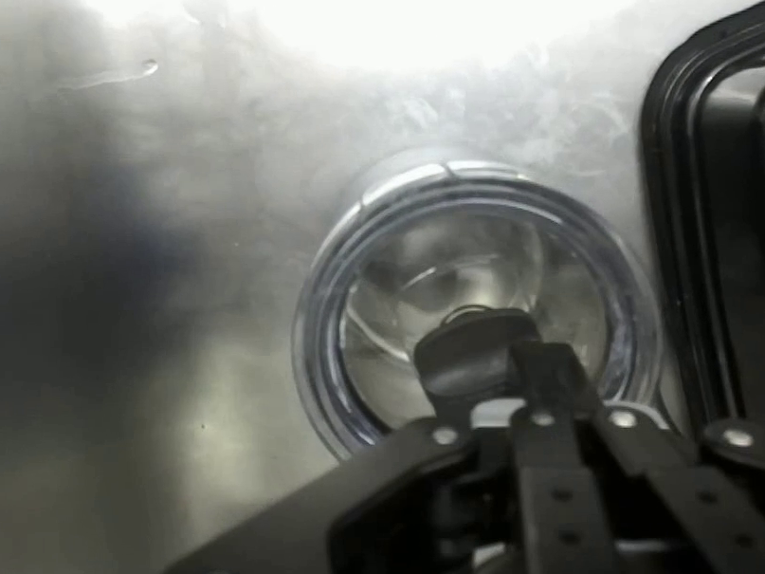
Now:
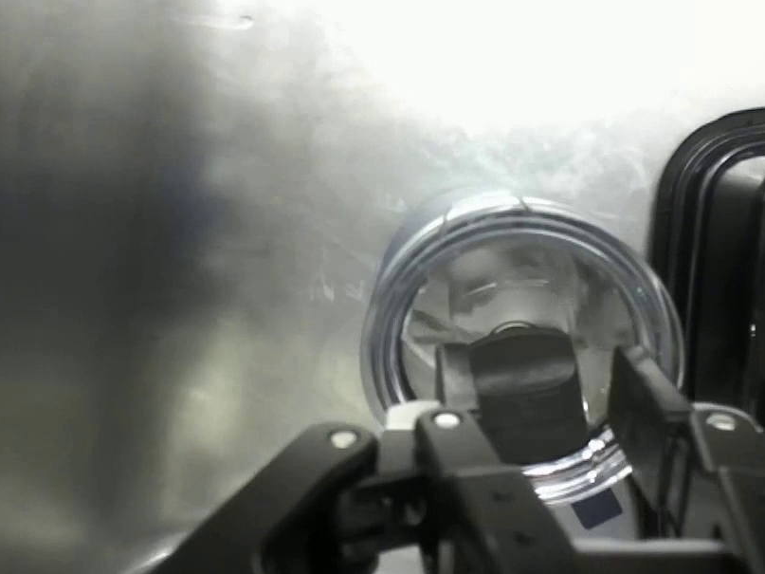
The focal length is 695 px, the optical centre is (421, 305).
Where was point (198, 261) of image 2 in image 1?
[171, 333]
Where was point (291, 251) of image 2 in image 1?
[266, 297]
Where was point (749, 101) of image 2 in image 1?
[717, 11]
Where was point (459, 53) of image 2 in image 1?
[388, 40]
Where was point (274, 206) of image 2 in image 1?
[235, 254]
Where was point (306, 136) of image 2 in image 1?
[248, 171]
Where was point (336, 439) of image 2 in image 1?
on the gripper
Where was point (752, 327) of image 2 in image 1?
out of view
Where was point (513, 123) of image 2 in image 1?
[466, 101]
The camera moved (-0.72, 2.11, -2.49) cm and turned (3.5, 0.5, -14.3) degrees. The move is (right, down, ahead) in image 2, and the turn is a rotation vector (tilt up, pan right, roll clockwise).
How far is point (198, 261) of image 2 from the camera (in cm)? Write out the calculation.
Same point in image 1: (171, 333)
Lens distortion: small
Without the rotation = (171, 333) rotated by (-3.5, -0.5, 14.3) degrees = (159, 312)
Shift in y = 312 − 261 = 51 px
Pixels from centre = 312 − 305 = 7 px
Depth = (focal length × move down − pixels from centre × move ahead) / shift = (695 × 2.11 − 7 × (-2.49)) / 51 = (1466.45 − (-17.43)) / 51 = 1483.88 / 51 = 29.1 cm
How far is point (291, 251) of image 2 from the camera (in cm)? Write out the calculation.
Same point in image 1: (266, 297)
Lens distortion: small
Without the rotation = (266, 297) rotated by (-3.5, -0.5, 14.3) degrees = (261, 300)
Shift in y = 300 − 251 = 49 px
Pixels from centre = 300 − 305 = -5 px
Depth = (focal length × move down − pixels from centre × move ahead) / shift = (695 × 2.11 − (-5) × (-2.49)) / 49 = (1466.45 − 12.45) / 49 = 1454 / 49 = 29.7 cm
